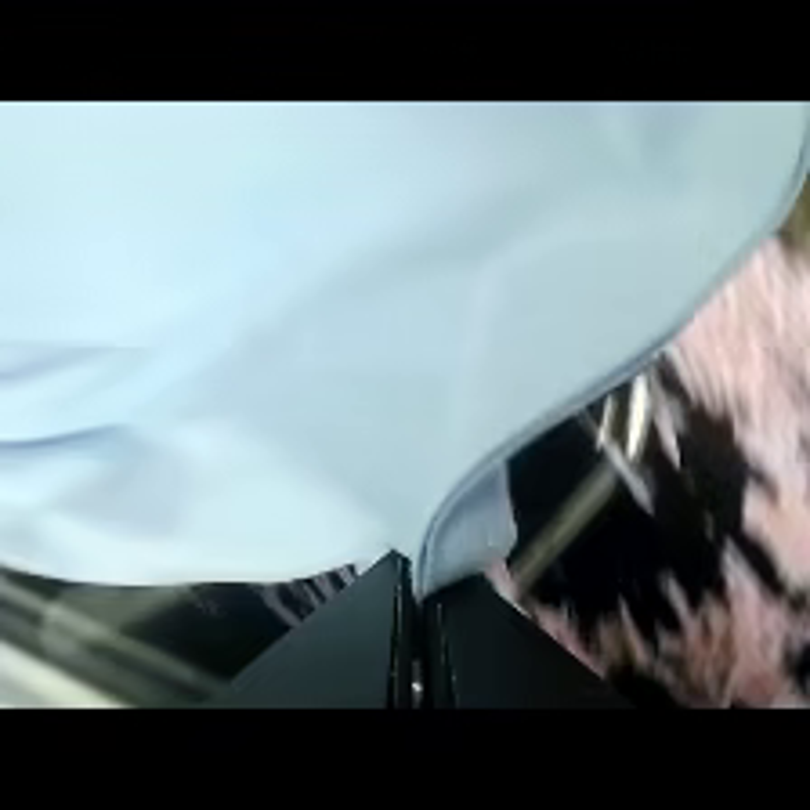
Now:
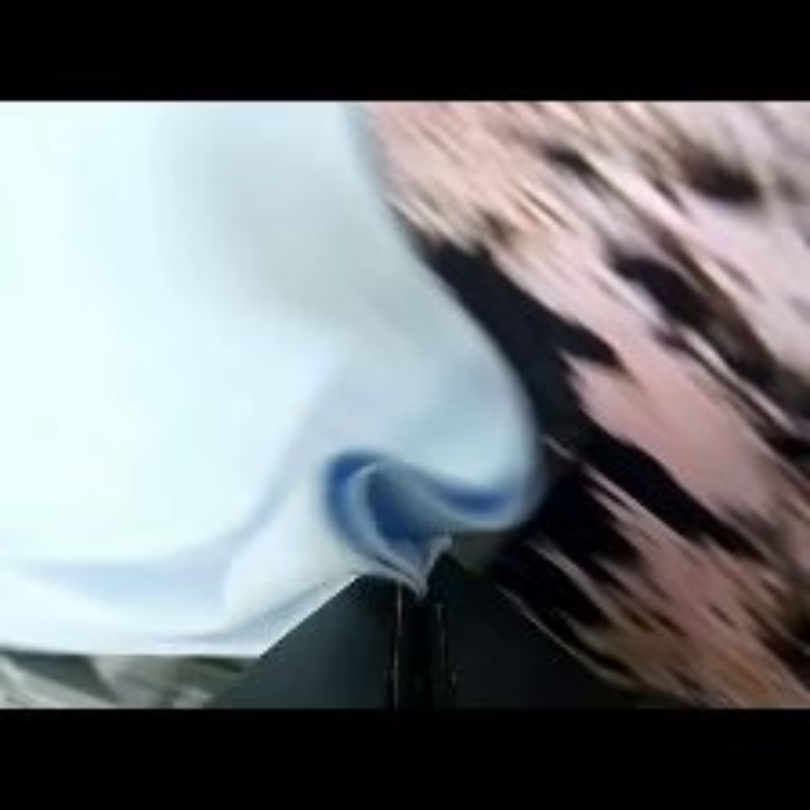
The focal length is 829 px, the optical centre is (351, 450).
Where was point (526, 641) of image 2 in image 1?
on the gripper
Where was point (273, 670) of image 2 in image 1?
on the gripper
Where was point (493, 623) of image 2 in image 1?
on the gripper
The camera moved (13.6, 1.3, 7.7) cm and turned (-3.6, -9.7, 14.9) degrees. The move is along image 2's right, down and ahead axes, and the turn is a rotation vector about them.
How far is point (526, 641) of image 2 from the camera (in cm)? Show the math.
Same point in image 1: it moves with the camera, so can't triangulate
Depth ~ 11.9 cm
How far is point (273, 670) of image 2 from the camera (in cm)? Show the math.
Same point in image 1: it moves with the camera, so can't triangulate
Depth ~ 11.0 cm
